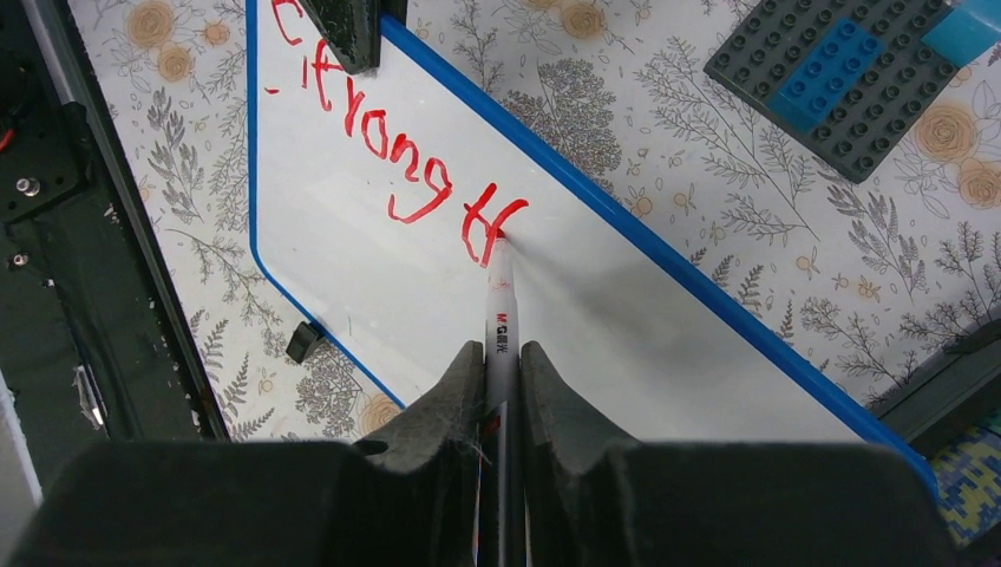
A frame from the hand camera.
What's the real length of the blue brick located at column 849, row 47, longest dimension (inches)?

Somewhere around 2.7 in.

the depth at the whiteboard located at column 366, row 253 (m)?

Looks like 0.251 m.

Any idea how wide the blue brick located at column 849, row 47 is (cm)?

Around 3.1 cm across.

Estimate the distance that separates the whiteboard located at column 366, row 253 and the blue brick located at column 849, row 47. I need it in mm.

317 mm or so.

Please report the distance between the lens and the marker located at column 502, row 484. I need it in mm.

I'd say 106 mm.

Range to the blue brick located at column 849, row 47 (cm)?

It's 31.3 cm away.

